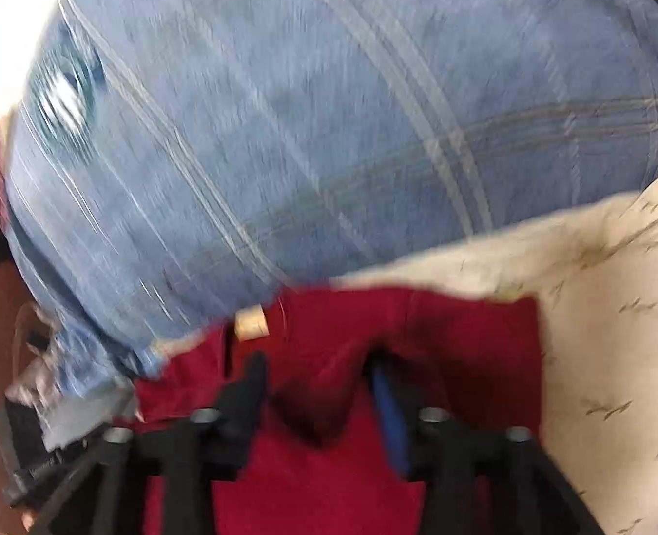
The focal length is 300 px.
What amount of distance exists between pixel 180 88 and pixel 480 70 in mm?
188

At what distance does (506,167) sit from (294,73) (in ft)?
0.43

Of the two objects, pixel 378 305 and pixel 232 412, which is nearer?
pixel 232 412

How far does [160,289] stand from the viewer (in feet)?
0.96

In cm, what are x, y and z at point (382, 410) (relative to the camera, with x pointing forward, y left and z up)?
(9.2, -1.9, -4.8)

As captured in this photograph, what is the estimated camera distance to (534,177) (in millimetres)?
144

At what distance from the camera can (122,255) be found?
11.01 inches

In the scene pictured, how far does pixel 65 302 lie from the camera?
0.38 metres

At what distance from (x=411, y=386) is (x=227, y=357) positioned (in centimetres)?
23.5

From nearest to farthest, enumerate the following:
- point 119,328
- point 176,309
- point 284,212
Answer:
point 284,212, point 176,309, point 119,328

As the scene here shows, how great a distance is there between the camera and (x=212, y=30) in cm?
13.4

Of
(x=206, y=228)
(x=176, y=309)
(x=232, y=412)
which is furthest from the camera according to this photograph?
(x=176, y=309)

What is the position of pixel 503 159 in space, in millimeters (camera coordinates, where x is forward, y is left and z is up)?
(143, -100, 62)

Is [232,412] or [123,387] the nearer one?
[232,412]

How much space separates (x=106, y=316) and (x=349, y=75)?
47.3cm

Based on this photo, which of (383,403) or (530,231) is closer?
(383,403)

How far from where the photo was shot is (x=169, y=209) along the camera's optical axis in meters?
0.23

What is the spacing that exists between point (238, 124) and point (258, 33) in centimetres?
6.2

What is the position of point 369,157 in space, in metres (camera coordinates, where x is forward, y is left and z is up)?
(0.166, -0.024, 0.064)

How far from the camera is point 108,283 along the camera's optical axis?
322mm

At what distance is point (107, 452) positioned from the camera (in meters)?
0.05

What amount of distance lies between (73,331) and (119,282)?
0.30 m

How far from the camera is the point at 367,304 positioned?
0.21m
